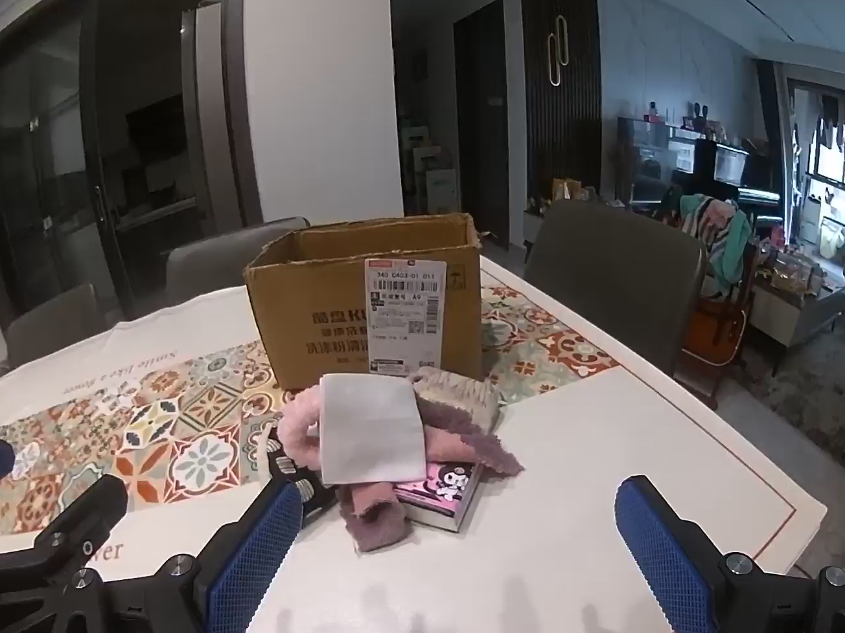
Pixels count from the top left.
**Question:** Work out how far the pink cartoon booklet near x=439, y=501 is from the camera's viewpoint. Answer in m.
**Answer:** 0.267 metres

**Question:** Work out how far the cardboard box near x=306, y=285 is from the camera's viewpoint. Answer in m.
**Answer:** 0.351 metres

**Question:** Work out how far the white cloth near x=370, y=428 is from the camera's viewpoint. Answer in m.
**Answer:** 0.275 metres

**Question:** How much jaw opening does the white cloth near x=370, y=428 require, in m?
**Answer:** 0.075 metres

